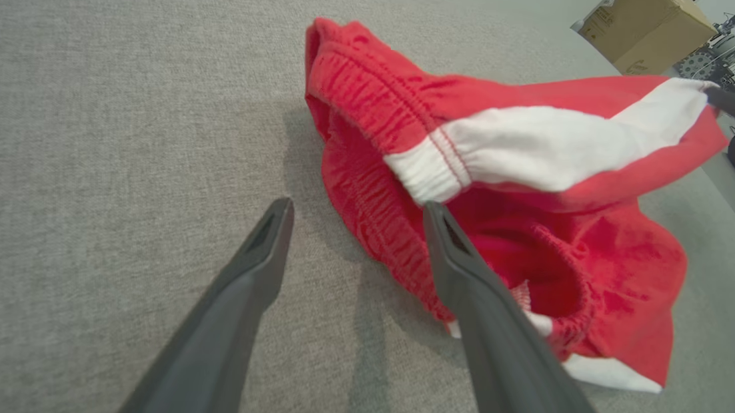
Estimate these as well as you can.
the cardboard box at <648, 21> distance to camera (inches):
33
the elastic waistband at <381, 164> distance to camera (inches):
5
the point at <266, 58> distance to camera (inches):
6
